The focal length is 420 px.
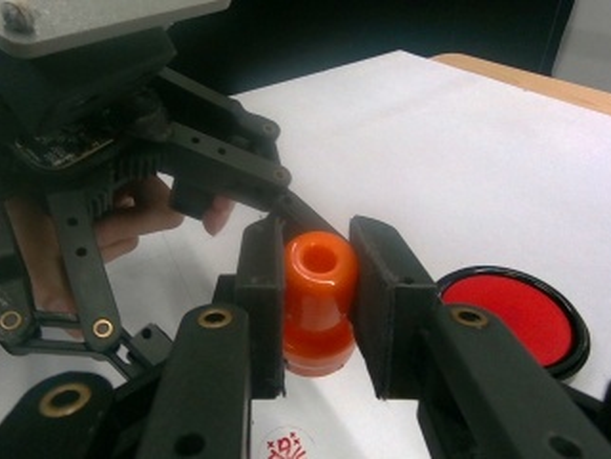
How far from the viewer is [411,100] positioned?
439 millimetres

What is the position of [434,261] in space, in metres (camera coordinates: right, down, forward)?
(0.076, 0.019, 0.251)

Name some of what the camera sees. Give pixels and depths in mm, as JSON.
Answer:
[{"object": "orange stamp", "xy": [316, 306], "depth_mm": 93}]

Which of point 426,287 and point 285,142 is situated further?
point 285,142

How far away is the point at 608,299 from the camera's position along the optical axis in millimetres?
221

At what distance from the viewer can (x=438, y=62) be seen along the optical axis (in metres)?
0.564

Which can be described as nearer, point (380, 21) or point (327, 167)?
point (327, 167)

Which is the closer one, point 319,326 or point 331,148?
point 319,326

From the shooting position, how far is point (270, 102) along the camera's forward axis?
1.512 feet

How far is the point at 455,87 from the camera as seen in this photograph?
457 mm

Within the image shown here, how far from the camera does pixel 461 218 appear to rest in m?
0.281

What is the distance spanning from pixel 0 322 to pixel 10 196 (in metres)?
0.039

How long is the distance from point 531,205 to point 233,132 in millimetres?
218

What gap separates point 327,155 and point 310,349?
280 millimetres

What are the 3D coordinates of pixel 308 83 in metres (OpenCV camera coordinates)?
(0.003, -0.176, 0.499)

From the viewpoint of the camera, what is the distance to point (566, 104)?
40.7 cm

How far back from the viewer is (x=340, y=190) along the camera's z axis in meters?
0.318

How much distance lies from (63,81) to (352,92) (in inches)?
15.95
